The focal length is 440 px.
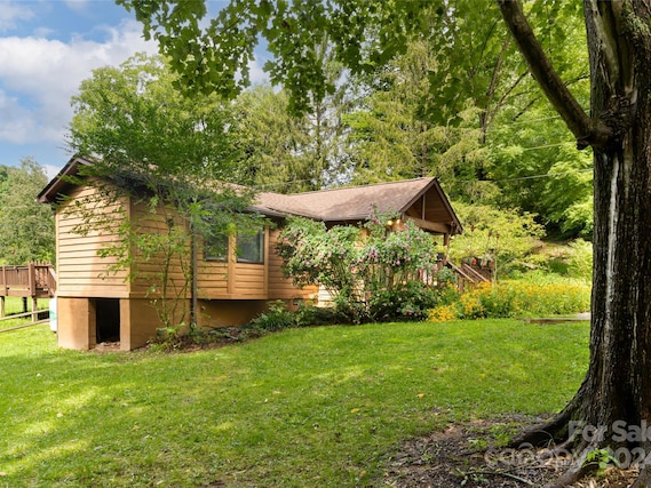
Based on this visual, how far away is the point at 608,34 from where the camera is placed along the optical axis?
2425mm

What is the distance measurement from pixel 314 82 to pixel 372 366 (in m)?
3.76

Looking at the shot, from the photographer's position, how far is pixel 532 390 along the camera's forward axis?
4624mm

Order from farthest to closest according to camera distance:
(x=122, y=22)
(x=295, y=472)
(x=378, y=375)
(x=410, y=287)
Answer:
1. (x=410, y=287)
2. (x=378, y=375)
3. (x=122, y=22)
4. (x=295, y=472)

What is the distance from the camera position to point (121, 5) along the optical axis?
10.7 feet

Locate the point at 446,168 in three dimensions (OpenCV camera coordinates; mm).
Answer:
(5706, -3556, 20773)

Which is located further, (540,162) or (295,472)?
(540,162)

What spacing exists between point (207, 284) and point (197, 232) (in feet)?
5.11

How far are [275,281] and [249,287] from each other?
966mm

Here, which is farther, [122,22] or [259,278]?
[259,278]

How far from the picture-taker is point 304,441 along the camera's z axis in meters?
3.64

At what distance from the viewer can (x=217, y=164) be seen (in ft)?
29.3

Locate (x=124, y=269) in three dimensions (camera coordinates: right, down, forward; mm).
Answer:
(-4115, 514, 8928)

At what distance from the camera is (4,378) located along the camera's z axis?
6730 mm

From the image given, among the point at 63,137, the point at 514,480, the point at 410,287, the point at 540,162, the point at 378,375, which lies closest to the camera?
the point at 514,480

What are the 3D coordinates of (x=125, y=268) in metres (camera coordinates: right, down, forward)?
(-4.06, 0.49, 8.87)

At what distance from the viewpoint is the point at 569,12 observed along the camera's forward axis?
4.22 meters

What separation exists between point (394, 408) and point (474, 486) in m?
1.84

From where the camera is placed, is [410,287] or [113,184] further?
[410,287]

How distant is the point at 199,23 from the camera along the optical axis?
3.55 metres

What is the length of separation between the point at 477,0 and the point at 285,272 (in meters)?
8.37

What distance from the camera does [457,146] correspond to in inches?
793

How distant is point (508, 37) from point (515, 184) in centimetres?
1995
